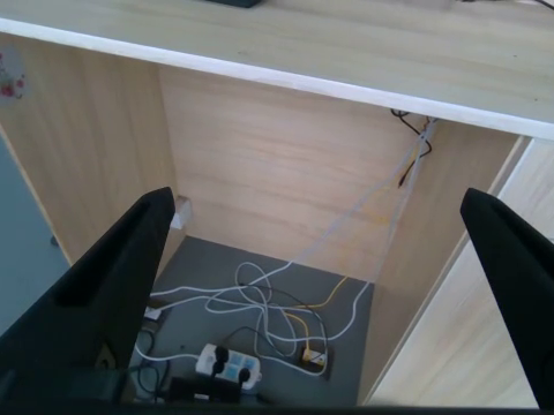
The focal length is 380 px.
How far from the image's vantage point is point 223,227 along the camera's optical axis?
1.378 m

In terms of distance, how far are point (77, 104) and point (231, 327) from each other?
0.777m

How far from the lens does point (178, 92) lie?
3.446ft

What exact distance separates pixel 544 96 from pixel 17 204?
5.223 ft

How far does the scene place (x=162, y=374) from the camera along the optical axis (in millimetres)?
1125

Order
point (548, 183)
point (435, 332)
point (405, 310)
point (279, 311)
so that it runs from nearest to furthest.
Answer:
point (548, 183), point (435, 332), point (405, 310), point (279, 311)

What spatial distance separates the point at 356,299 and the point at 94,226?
0.830 m

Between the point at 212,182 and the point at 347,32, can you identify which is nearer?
the point at 347,32

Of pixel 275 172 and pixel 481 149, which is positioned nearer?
pixel 481 149

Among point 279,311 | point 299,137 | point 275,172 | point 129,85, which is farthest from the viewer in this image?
point 279,311

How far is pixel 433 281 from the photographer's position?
607 mm

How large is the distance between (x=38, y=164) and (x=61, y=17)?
34.1cm

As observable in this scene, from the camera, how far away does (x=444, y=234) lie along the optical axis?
0.613m

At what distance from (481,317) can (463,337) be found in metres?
0.069

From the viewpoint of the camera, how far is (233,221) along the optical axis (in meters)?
1.343

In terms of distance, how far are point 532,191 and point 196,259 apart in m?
1.141

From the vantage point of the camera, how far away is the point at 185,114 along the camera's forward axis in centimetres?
109.1

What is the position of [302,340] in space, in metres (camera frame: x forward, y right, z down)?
(1.193, 0.086, 0.420)

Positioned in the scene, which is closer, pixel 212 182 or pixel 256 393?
pixel 256 393

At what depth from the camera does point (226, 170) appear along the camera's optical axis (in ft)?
3.899

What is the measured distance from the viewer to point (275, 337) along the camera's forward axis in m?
1.200

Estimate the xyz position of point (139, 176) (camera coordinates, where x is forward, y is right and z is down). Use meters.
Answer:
(1.066, -0.372, -0.083)

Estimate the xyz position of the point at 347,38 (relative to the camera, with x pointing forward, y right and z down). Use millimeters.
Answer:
(515, 97, -228)
